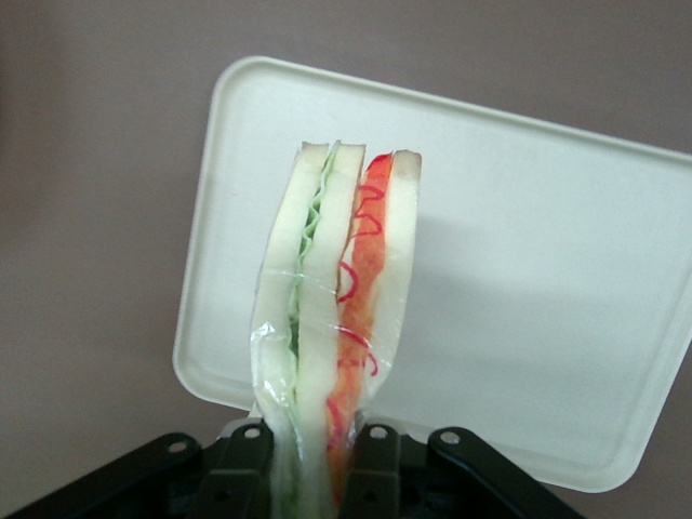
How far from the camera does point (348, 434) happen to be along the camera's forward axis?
0.378ft

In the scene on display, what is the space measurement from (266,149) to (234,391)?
0.646ft

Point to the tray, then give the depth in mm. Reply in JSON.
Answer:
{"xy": [542, 291], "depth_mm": 316}

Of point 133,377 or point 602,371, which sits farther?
point 133,377

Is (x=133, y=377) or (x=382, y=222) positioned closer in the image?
(x=382, y=222)

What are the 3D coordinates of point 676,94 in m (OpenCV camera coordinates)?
(0.223, -0.116, 0.284)

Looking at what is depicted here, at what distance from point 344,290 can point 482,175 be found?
0.697ft

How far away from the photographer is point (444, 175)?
30.4 centimetres

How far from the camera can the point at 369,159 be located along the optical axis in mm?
306

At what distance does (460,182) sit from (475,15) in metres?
0.112

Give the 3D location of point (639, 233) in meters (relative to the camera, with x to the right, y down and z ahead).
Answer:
(0.211, -0.023, 0.303)

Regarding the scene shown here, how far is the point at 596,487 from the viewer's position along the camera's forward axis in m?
0.343

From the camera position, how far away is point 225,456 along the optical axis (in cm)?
10.7

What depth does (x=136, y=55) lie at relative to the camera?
1.000 feet

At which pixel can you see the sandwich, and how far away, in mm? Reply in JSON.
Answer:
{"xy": [334, 313], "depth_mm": 126}

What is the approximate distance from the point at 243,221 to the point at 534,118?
0.224m

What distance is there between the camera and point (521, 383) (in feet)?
1.085

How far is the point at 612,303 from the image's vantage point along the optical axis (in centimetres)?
31.4

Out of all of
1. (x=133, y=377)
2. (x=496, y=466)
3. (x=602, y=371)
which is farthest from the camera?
(x=133, y=377)
